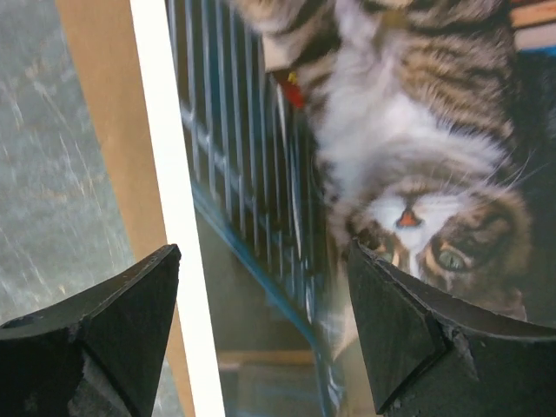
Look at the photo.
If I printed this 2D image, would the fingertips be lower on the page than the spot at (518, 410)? No.
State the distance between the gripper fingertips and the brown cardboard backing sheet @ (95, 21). Estimated at 14.0 centimeters.
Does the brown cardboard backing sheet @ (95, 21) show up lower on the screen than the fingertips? No.
